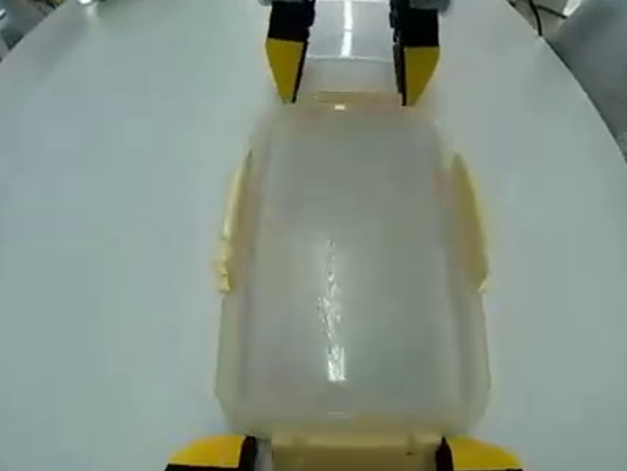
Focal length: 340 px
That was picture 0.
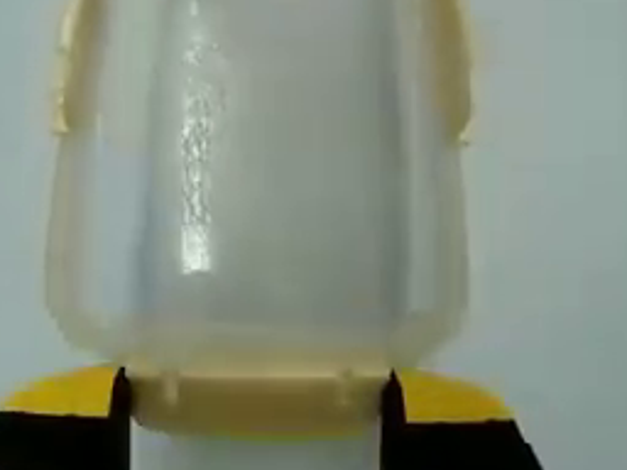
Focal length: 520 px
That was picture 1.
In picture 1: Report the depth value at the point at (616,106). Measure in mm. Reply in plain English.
The depth is 239 millimeters.

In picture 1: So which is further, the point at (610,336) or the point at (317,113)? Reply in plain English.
My answer is the point at (610,336).

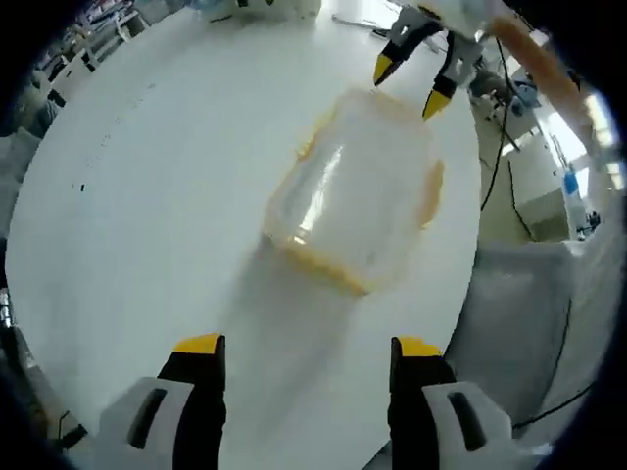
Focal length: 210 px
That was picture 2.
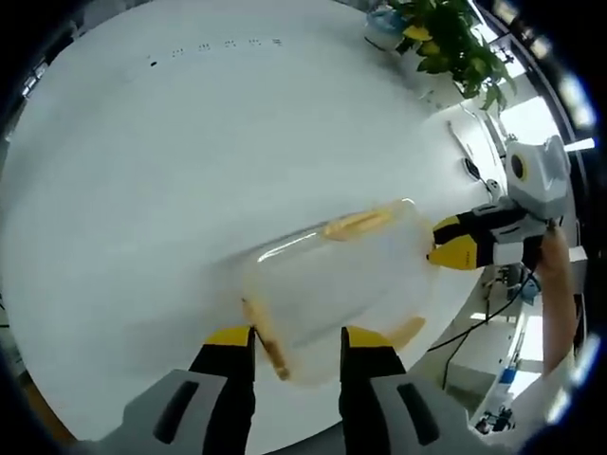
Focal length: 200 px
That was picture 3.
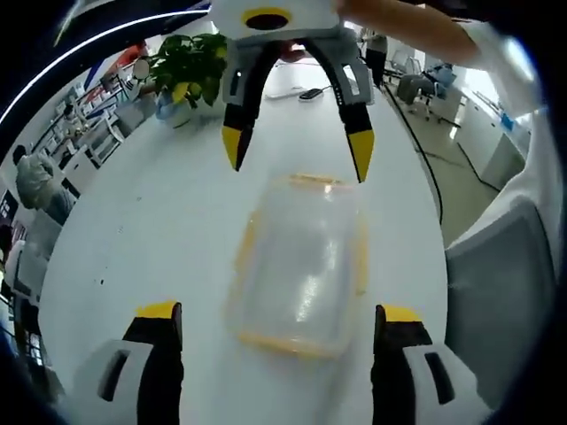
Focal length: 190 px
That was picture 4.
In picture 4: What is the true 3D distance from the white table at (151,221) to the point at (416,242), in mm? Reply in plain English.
roughly 462 millimeters

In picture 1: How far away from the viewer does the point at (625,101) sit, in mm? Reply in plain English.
Roughly 240 millimeters from the viewpoint.

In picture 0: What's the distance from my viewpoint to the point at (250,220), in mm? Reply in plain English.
I'd estimate 164 millimeters.

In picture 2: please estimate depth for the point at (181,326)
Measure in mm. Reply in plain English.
Its depth is about 169 millimeters.

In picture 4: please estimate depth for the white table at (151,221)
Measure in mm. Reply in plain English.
I'd say 303 millimeters.

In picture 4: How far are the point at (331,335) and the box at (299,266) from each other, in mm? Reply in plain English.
Roughly 95 millimeters.

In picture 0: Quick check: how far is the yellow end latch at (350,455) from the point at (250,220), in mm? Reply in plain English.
Somewhere around 116 millimeters.

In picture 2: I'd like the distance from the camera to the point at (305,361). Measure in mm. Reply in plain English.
Roughly 185 millimeters.

